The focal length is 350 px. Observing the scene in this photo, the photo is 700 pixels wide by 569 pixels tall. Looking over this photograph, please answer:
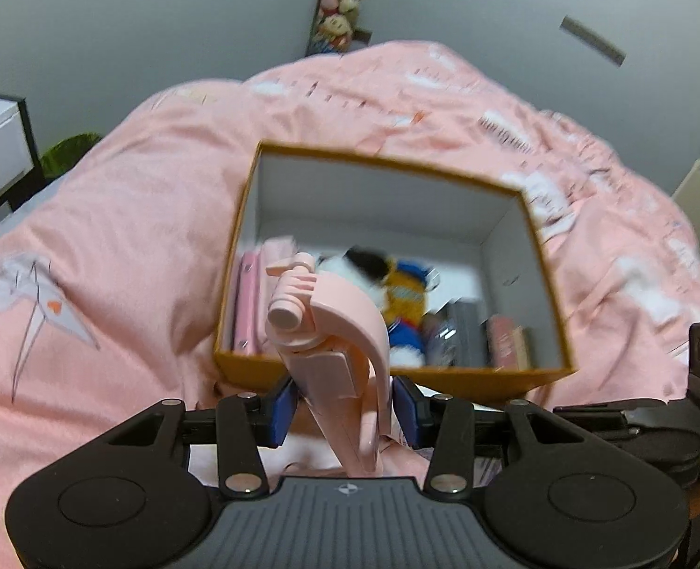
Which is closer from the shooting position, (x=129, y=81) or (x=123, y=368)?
(x=123, y=368)

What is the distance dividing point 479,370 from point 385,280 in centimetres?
12.7

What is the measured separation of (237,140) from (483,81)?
116.6 cm

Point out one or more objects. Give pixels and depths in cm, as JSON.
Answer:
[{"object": "orange box", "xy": [470, 382], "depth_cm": 26.8}, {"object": "pink folding stand", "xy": [332, 342], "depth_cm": 11.3}, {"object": "pink quilt", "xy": [135, 220], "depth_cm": 24.3}]

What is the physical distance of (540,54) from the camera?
4.796 feet

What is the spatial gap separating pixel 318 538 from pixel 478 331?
0.287m

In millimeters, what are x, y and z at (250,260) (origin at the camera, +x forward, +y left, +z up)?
(296, 86, 21)

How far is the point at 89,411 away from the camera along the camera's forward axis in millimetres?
160

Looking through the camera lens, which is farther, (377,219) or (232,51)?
(232,51)

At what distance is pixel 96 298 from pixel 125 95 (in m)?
1.408

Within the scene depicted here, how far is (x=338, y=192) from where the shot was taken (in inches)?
15.23

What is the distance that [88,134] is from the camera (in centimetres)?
76.1

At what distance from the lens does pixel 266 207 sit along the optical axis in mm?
403

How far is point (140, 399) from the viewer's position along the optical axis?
20.3cm

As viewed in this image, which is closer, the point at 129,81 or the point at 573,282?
the point at 573,282

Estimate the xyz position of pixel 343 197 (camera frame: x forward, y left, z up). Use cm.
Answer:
(39.2, 0.7, 10.0)

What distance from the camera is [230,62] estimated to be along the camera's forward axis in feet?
4.910

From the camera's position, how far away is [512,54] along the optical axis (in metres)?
1.551
